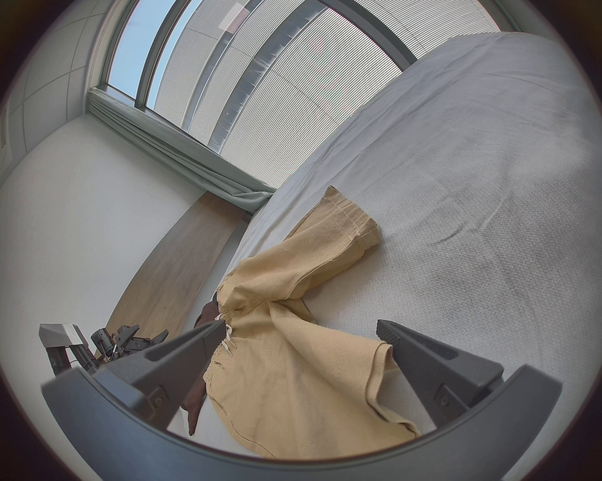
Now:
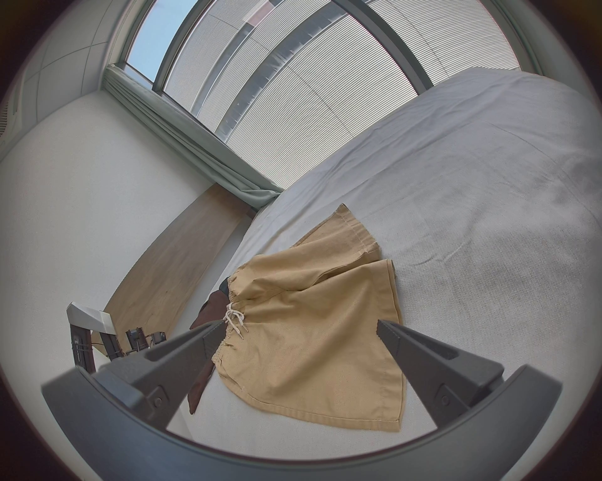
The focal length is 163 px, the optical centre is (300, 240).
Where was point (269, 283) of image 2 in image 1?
[248, 291]
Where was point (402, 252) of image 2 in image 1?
[413, 228]
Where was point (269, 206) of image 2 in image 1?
[263, 208]
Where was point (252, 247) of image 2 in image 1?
[245, 252]
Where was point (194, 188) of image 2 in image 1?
[186, 199]
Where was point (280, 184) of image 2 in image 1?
[272, 184]
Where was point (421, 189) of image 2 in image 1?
[424, 148]
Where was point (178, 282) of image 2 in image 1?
[176, 296]
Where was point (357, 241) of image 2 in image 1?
[350, 225]
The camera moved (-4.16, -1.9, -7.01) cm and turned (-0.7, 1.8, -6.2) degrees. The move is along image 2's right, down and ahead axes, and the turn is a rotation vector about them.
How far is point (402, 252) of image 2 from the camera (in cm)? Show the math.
Match in image 1: (413, 228)
Lens distortion: too large to triangulate
Estimated depth ≈ 21.3 cm
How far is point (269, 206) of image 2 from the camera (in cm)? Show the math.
Match in image 1: (263, 208)
Lens distortion: small
Corrected for the turn = (263, 208) rotated by (0.7, -1.8, 6.2) degrees = (261, 202)
Disparity in x = 261 − 269 = -8 px, too small to triangulate
Estimated depth ≈ 126.6 cm
